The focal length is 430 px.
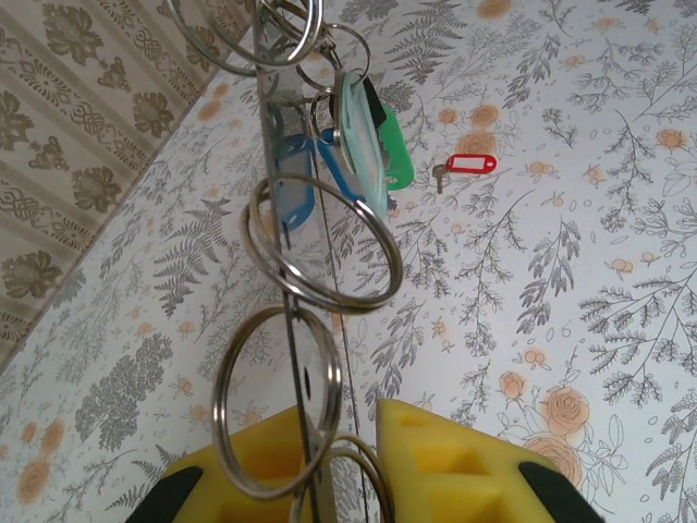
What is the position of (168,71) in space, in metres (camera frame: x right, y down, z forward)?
(-0.281, -0.291, 0.642)

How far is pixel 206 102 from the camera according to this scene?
63.8 centimetres

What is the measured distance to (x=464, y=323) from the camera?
0.35 metres

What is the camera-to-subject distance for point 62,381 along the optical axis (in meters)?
0.48

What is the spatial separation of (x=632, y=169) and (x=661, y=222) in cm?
5.6

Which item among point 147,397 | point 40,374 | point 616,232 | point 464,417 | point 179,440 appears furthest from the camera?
point 40,374

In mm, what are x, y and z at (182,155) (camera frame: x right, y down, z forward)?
(-240, -151, 598)

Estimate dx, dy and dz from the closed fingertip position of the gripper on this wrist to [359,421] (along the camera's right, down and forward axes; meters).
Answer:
(0.004, 0.094, 0.248)

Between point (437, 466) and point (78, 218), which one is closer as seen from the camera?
point (437, 466)

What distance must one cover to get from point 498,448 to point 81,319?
0.57 m

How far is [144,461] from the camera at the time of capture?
0.39 metres

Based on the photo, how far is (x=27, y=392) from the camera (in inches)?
19.25

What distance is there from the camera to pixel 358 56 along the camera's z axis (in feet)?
1.84

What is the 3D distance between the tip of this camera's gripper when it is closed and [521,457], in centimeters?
3.8

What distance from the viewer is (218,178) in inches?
21.50

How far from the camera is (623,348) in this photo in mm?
300

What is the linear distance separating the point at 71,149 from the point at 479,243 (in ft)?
1.76

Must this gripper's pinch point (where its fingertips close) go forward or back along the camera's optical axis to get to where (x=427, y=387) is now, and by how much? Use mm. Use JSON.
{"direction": "forward", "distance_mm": 241}

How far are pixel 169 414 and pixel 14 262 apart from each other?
32.2cm

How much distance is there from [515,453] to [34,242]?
2.154 ft

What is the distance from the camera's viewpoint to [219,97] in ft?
2.08

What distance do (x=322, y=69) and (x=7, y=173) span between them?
0.41m

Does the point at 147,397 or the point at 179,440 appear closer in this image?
the point at 179,440

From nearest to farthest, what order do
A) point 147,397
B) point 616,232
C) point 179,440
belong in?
point 616,232 → point 179,440 → point 147,397

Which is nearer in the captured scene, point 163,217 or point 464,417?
point 464,417

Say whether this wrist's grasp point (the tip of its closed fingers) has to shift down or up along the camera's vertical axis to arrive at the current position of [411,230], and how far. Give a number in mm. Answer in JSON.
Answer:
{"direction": "up", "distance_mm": 65}

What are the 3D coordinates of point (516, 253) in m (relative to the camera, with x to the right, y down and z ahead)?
(0.140, -0.008, 0.360)
